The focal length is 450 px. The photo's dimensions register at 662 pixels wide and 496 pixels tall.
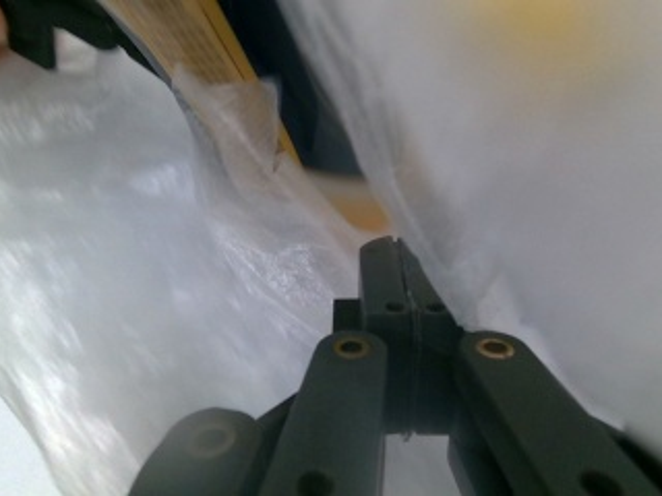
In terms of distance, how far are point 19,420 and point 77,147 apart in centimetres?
13.2

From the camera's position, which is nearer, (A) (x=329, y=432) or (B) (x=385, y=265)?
(A) (x=329, y=432)

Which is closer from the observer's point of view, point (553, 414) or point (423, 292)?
point (553, 414)

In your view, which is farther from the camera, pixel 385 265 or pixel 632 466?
pixel 385 265

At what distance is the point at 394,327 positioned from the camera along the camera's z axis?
0.078 metres

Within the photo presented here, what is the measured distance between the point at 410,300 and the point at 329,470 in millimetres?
41

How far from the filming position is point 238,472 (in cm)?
5.0

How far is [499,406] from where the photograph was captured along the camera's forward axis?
55mm

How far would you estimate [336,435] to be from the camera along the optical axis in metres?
0.053

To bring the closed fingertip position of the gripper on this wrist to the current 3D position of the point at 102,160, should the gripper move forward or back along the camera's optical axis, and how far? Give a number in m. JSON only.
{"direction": "forward", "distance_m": 0.113}

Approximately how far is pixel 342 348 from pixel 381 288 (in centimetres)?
1.9

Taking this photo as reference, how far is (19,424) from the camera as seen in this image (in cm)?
15.2

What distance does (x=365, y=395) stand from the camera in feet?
0.194

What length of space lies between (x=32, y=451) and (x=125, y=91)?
171mm

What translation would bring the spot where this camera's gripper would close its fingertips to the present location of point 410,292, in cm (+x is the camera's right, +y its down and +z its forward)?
(0.0, 0.2, -2.6)

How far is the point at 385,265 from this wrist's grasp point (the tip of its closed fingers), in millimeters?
16

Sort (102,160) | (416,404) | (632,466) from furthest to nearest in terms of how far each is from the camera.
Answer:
1. (102,160)
2. (416,404)
3. (632,466)

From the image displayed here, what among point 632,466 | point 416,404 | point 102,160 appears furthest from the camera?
point 102,160

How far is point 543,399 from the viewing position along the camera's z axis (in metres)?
0.056

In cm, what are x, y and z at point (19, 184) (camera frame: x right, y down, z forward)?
(-14.8, -3.0, 22.1)

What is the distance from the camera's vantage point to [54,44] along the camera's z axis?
6.62 inches

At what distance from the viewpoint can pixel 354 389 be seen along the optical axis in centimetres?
6.0

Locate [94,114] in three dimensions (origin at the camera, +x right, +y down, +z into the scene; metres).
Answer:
(-0.120, -0.068, 0.233)

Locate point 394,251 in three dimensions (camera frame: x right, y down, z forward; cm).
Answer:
(1.5, 0.1, 10.9)
